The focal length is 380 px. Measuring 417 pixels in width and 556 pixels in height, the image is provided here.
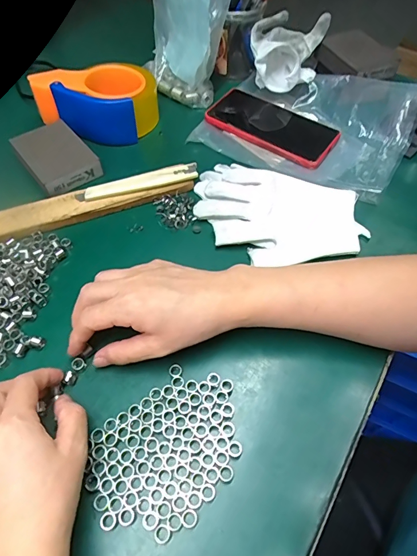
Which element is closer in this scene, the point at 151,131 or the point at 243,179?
the point at 243,179

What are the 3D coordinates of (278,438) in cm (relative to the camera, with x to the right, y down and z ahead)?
(5.3, 12.2, 28.6)

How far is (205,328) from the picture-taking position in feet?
0.955

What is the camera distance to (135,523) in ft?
0.834

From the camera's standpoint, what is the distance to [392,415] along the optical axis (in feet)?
2.456

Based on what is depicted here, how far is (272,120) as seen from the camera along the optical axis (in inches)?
21.50

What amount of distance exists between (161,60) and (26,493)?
0.544 meters

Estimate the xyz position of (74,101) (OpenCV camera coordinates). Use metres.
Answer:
(-0.162, -0.213, 0.453)

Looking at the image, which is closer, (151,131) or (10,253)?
(10,253)

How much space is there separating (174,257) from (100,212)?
0.100 metres

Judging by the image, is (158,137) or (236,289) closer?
(236,289)

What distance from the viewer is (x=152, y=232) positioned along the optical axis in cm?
40.4

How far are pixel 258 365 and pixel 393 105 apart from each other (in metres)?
0.375

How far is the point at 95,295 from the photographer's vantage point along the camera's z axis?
0.301m

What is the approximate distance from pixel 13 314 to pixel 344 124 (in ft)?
1.477

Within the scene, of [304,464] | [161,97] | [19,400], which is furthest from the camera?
[161,97]

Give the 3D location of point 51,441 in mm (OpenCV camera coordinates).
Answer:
(-99, 103, 238)

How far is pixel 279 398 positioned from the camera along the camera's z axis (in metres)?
0.302

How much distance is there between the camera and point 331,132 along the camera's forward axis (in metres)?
0.484

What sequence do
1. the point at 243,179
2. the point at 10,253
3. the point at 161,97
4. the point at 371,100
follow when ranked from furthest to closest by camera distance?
the point at 161,97 → the point at 371,100 → the point at 243,179 → the point at 10,253

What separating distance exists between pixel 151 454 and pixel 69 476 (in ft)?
0.208

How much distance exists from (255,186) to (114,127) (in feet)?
0.649

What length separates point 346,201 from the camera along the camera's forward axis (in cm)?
41.0
